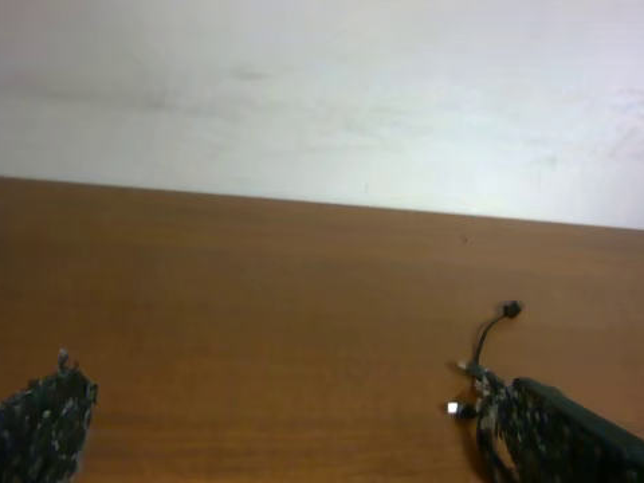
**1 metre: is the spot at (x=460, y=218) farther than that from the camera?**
Nope.

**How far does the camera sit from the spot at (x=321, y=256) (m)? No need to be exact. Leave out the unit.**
0.52

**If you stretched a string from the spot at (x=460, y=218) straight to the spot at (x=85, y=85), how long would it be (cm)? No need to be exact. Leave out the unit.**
56

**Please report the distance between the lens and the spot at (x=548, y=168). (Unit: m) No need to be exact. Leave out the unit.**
0.65

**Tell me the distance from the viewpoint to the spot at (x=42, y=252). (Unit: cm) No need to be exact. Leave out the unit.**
45

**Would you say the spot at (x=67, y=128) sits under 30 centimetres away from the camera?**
Nope.

